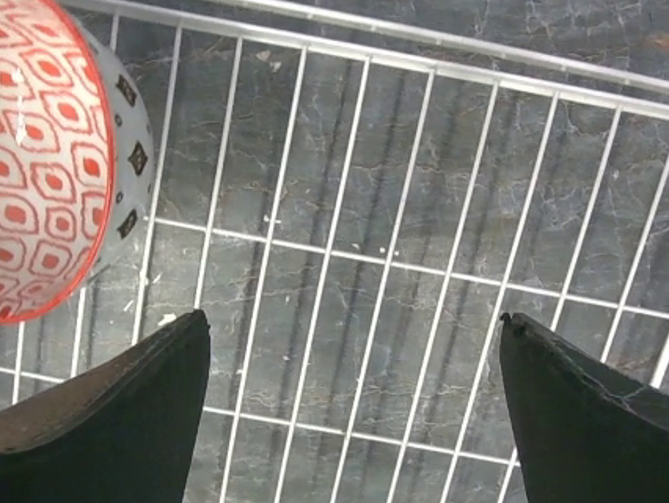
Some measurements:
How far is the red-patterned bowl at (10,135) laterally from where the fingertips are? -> Left 0.128 meters.
